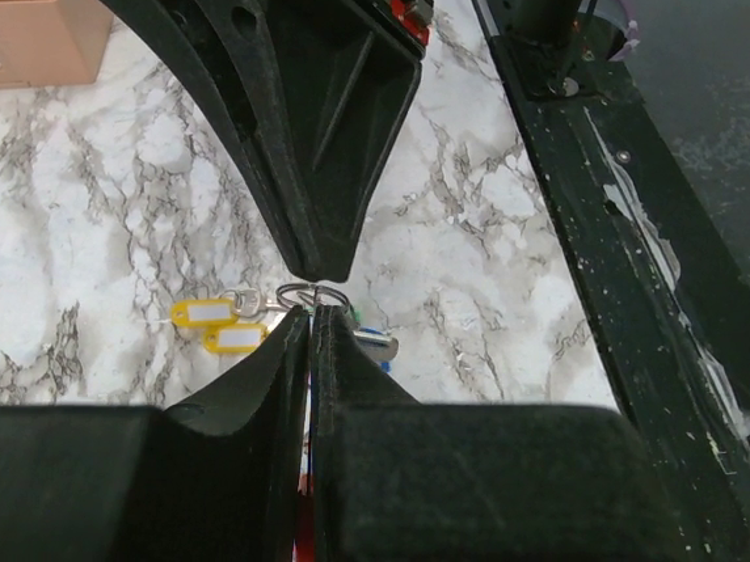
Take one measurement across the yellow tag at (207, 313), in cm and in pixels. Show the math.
Real size ≈ 4.3 cm
Edges: (170, 315), (232, 312)
Size in pixels = √((232 - 170)² + (315 - 312)²) = 62 px
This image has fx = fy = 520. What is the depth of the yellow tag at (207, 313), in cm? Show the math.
Depth = focal length · real size / size in pixels = 520 · 4.3 / 62 = 36.1 cm
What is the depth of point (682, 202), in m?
0.431
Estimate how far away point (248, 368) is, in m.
0.096
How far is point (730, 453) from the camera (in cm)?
32.3
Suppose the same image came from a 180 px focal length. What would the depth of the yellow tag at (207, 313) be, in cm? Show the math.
Depth = focal length · real size / size in pixels = 180 · 4.3 / 62 = 12.5 cm
